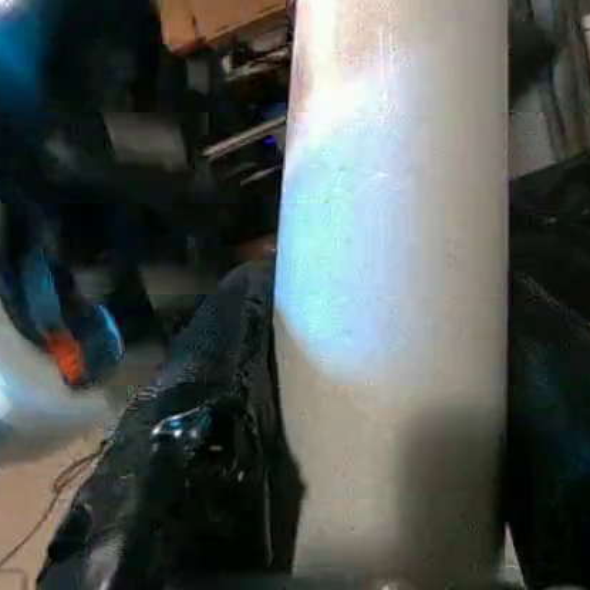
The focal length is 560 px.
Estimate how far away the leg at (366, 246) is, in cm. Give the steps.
Physical span ≈ 3.7 cm
Opposite edges: (277, 245), (507, 249)
Span in pixels = √((507 − 277)² + (249 − 245)²) = 230 px
Distance from the camera = focal length × physical span / span in pixels = 560 × 3.7 / 230 = 9.0 cm
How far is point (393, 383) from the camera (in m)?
0.078
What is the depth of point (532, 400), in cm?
7.8
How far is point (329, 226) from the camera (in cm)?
8.6
